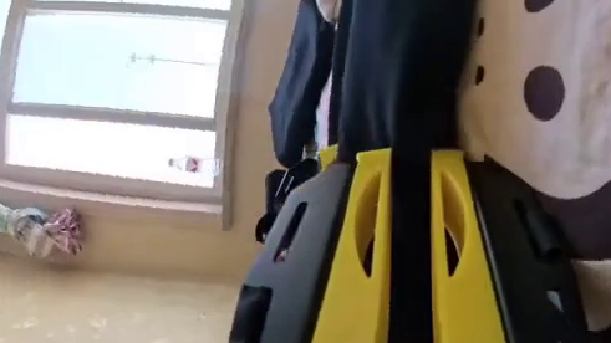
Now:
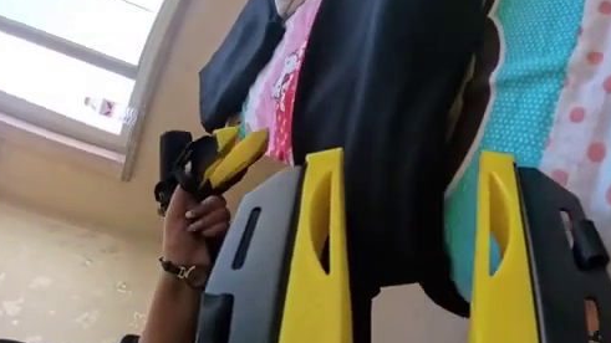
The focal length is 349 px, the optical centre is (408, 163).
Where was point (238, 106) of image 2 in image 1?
[311, 131]
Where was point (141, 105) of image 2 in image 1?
[225, 154]
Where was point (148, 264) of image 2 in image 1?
hidden
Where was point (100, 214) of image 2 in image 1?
[208, 268]
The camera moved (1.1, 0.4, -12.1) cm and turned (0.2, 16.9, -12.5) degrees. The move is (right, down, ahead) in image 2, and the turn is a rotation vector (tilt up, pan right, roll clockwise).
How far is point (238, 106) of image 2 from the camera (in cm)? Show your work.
Same point in image 1: (311, 131)
Lens distortion: too large to triangulate
Estimated depth ≈ 75.3 cm
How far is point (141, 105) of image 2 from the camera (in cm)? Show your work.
Same point in image 1: (225, 154)
Lens distortion: too large to triangulate
Estimated depth ≈ 122.2 cm
